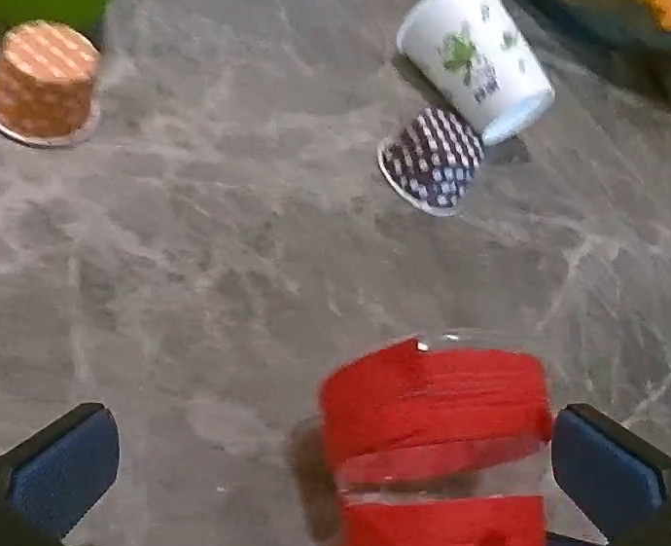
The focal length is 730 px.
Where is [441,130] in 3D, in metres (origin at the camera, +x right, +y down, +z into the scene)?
(0.050, -0.067, 0.335)

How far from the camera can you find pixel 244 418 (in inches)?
8.95

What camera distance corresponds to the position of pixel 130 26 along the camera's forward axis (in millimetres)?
322

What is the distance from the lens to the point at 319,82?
1.207ft

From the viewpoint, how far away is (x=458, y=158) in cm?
33.2

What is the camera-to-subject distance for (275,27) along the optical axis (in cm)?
38.3

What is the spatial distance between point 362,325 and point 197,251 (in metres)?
0.068

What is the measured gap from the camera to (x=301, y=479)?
224 mm

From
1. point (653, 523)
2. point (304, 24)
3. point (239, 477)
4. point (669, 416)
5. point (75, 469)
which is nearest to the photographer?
point (653, 523)

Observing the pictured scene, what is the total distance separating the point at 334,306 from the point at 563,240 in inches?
6.75

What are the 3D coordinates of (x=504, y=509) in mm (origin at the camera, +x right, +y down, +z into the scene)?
(43, 60, 175)

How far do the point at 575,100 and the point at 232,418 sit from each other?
40.6 cm

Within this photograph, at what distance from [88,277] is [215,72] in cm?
14.2

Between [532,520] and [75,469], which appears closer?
[75,469]

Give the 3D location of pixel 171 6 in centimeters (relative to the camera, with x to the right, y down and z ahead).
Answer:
(-8.4, -13.7, 35.0)

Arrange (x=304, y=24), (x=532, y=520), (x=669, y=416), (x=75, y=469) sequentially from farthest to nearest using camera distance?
(x=304, y=24) > (x=669, y=416) > (x=532, y=520) > (x=75, y=469)

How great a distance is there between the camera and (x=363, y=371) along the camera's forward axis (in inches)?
7.44

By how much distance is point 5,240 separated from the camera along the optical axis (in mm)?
223

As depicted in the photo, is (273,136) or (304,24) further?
(304,24)

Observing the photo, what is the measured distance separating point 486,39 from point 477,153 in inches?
3.17

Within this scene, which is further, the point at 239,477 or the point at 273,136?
the point at 273,136

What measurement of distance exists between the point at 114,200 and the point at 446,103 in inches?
9.12

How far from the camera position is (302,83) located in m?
0.359
